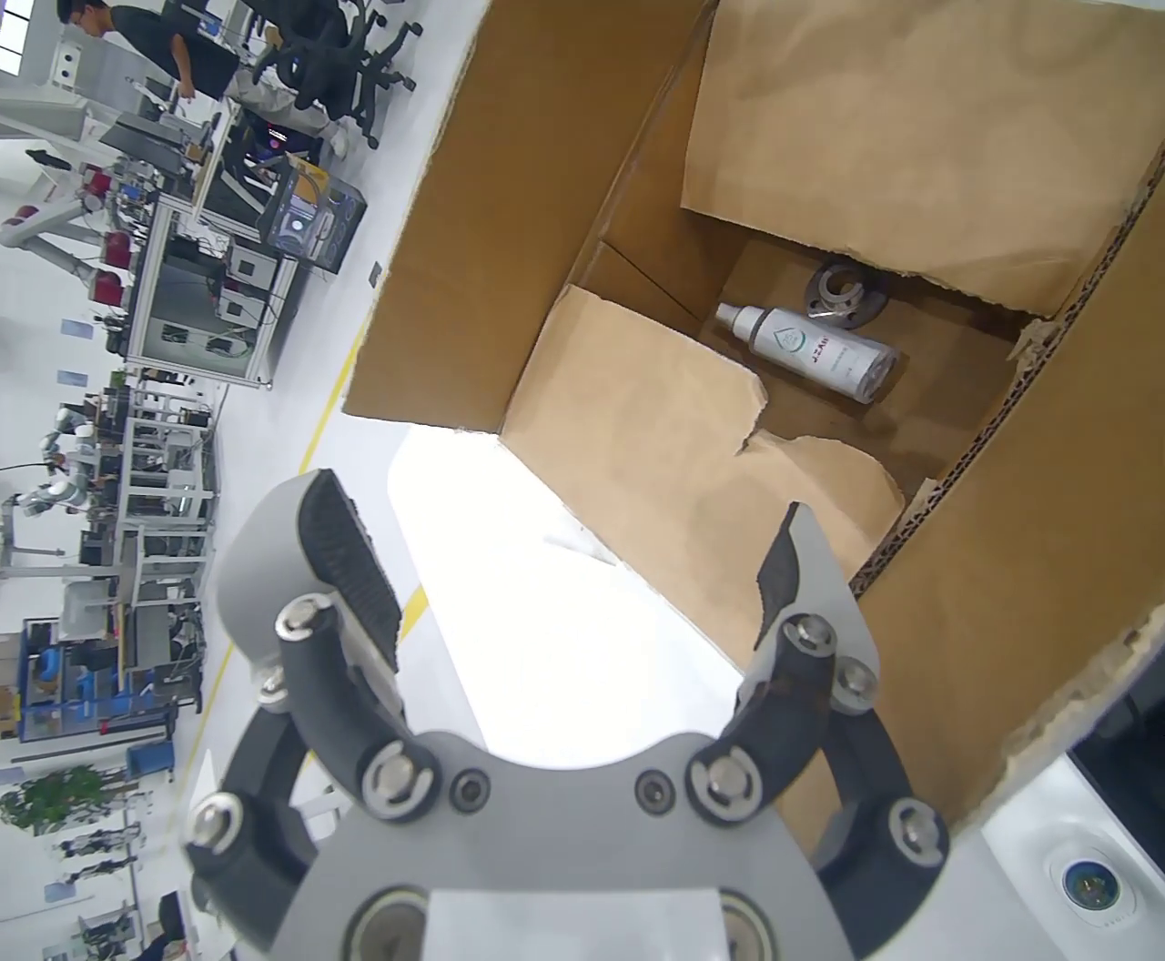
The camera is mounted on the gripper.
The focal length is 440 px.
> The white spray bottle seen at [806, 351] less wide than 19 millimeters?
Nope
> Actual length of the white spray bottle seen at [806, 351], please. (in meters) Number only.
0.14
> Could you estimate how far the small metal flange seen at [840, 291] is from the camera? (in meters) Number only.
0.32
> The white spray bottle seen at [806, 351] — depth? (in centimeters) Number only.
30
